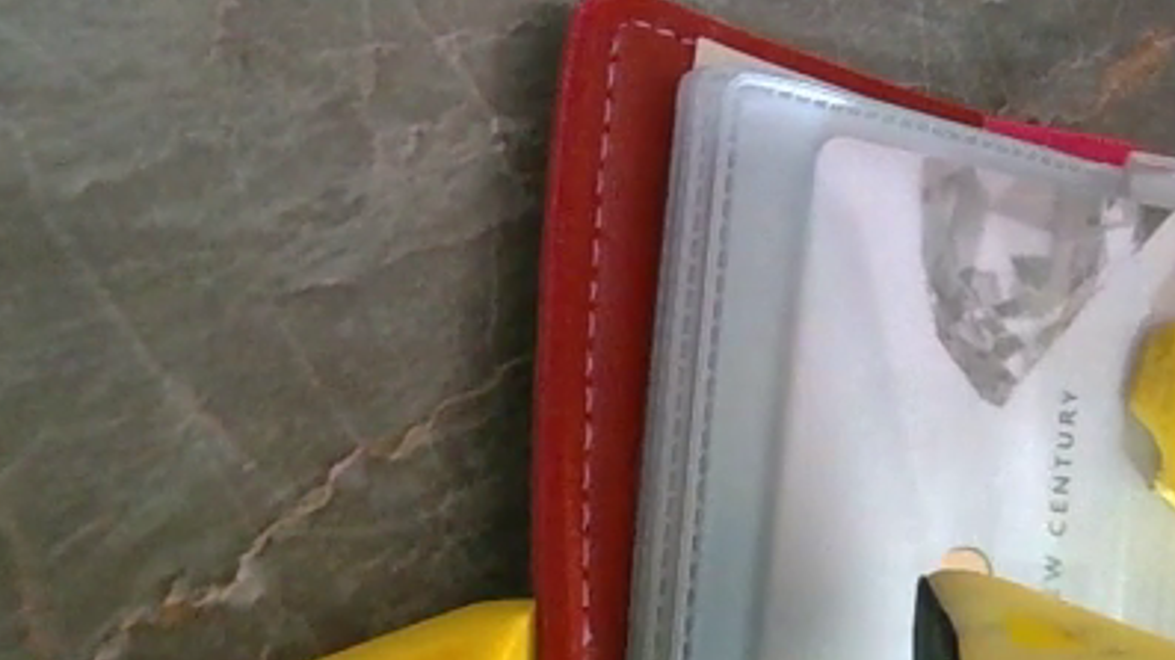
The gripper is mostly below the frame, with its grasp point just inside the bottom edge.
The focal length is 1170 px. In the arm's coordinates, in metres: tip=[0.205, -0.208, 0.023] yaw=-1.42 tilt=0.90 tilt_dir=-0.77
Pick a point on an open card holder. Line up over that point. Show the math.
Open card holder: pixel (599, 472)
Going straight down, the gripper lands at: (732, 631)
Gap right in the image ~ -0.008 m
Gap up in the image ~ 0.013 m
Image right, in the arm's axes = (cos(yaw), sin(yaw)) = (cos(-1.42), sin(-1.42)) = (0.150, -0.989)
Image up, in the arm's axes = (-sin(yaw), cos(yaw)) = (0.989, 0.150)
Move = gap right * image right + gap up * image up = -0.008 * (0.150, -0.989) + 0.013 * (0.989, 0.150) = (0.012, 0.010) m
Goal = tip + move = (0.205, -0.208) + (0.012, 0.010) = (0.217, -0.198) m
Distance to move = sqrt(0.012**2 + 0.010**2) = 0.016 m
Already lined up (within 0.02 m)? 0.016 < 0.02, so yes
